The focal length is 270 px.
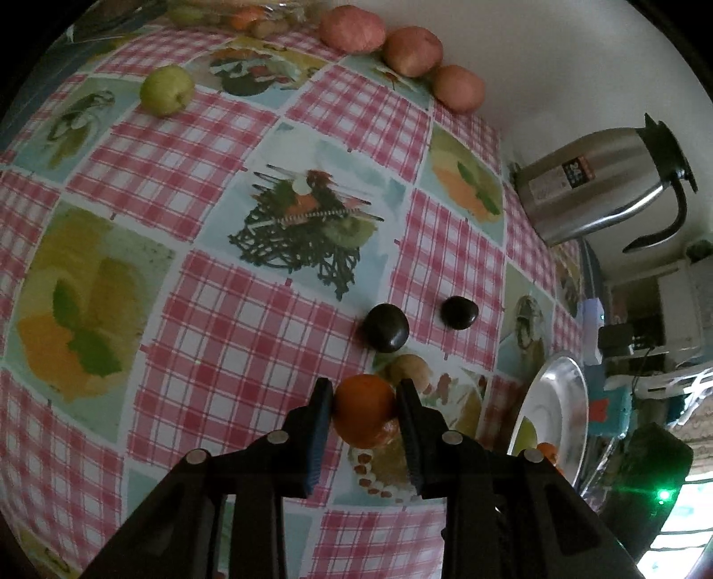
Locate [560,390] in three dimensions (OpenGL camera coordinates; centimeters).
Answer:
(25.2, -9.7, -27.0)

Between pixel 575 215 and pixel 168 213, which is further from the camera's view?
pixel 575 215

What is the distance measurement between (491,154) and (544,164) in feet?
0.253

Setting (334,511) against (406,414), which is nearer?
(406,414)

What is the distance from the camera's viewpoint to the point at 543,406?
255 mm

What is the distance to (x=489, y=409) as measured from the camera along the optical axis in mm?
211

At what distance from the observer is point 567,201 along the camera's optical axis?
25.1 centimetres

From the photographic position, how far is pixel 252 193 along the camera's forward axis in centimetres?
14.9

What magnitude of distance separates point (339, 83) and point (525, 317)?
0.303m

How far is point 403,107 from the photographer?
0.224 metres

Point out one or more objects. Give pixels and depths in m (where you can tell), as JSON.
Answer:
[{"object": "steel kettle", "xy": [597, 177]}, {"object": "orange tangerine", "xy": [363, 411], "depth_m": 0.106}, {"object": "small green apple", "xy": [165, 89]}]

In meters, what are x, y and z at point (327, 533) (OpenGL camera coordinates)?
(-0.022, -0.141, -0.133)

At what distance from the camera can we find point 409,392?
4.13 inches

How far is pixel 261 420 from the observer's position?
0.132 metres

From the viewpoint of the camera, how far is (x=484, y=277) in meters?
0.231

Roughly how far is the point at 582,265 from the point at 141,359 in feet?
2.032

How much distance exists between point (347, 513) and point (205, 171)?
236mm

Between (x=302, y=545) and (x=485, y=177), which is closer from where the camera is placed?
(x=302, y=545)
